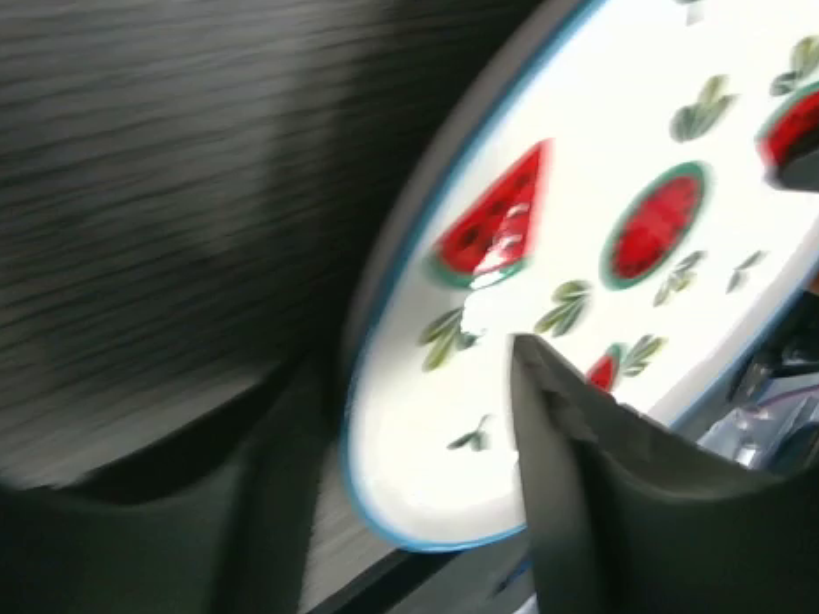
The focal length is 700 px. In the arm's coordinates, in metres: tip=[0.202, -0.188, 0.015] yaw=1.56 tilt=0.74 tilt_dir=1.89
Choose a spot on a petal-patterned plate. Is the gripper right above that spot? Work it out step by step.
Petal-patterned plate: pixel (590, 205)
Where the gripper would land: (421, 339)
Gap right in the picture ≈ 0.052 m
Gap up in the picture ≈ 0.013 m
Picture right, in the arm's axes = (cos(yaw), sin(yaw)) = (cos(1.56), sin(1.56)) = (0.011, 1.000)
Picture up, in the arm's axes = (-sin(yaw), cos(yaw)) = (-1.000, 0.011)
Move = gap right × picture right + gap up × picture up = 0.052 × (0.011, 1.000) + 0.013 × (-1.000, 0.011) = (-0.012, 0.052) m
Target = tip + move = (0.202, -0.188) + (-0.012, 0.052) = (0.190, -0.136) m
Distance to move = √((-0.012)² + 0.052²) = 0.053 m
Lined up (within 0.02 m)? 0.053 ≥ 0.02, so no
